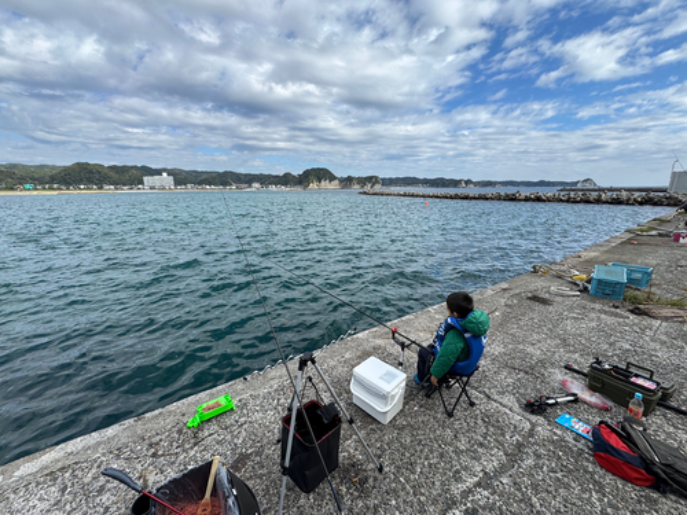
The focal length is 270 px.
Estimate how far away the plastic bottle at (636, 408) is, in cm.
363.7
